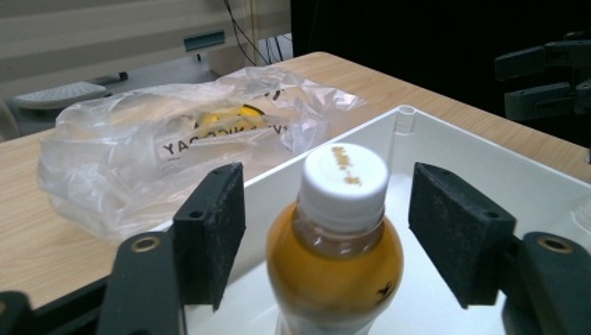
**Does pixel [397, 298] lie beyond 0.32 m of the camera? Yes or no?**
No.

